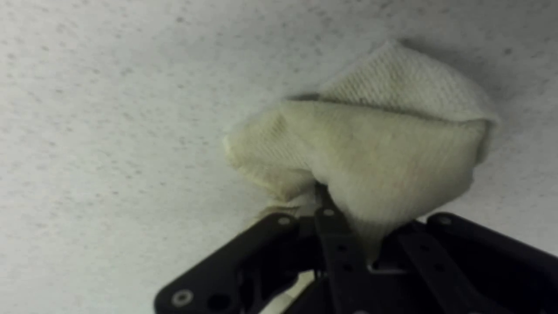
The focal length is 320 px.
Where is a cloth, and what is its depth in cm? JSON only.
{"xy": [388, 138], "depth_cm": 13.4}
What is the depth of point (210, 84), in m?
0.143
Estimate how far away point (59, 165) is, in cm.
16.6
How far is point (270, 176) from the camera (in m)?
0.165
